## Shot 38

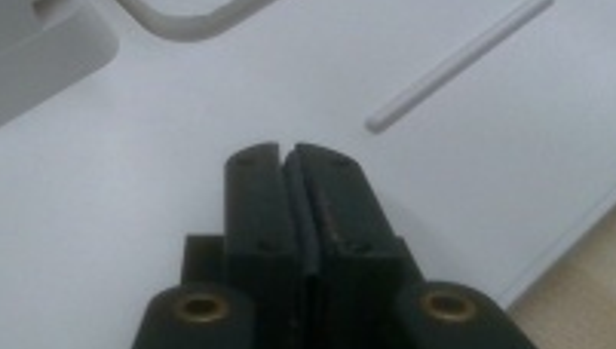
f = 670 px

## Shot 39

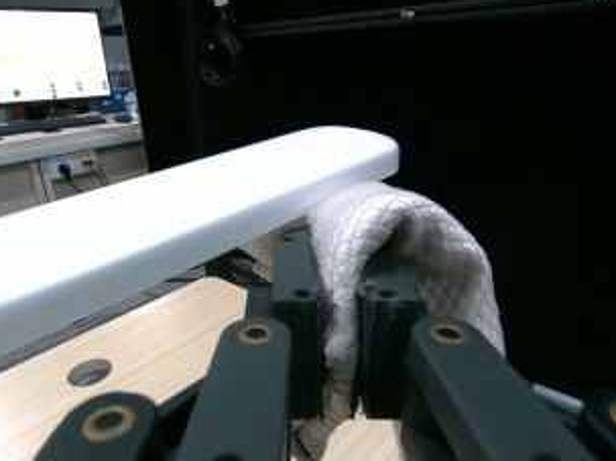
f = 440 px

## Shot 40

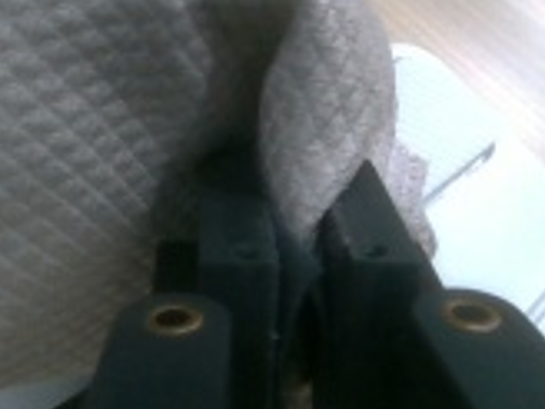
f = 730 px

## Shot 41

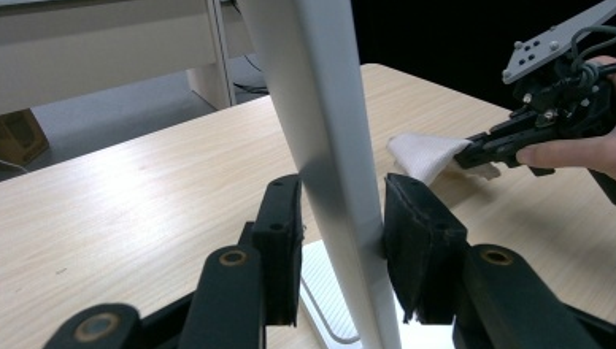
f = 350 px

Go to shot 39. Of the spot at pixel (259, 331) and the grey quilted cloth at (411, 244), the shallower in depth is the spot at pixel (259, 331).
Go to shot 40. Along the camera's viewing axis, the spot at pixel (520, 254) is 19.6 centimeters out.
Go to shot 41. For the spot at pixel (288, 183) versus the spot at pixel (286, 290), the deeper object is the spot at pixel (288, 183).
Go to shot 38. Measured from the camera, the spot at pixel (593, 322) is 12.7 centimeters away.
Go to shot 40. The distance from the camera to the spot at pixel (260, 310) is 7.4 centimeters.
